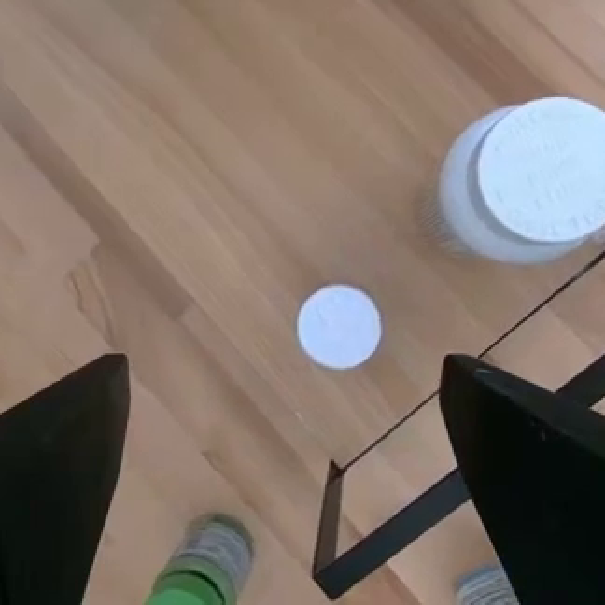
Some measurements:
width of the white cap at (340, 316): 37 mm
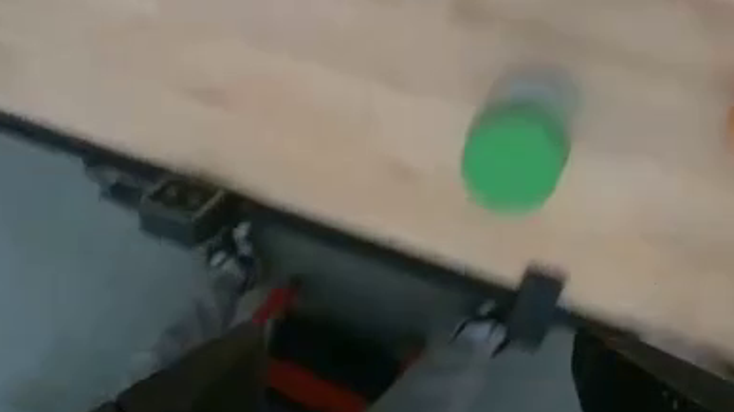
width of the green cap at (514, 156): 46 mm
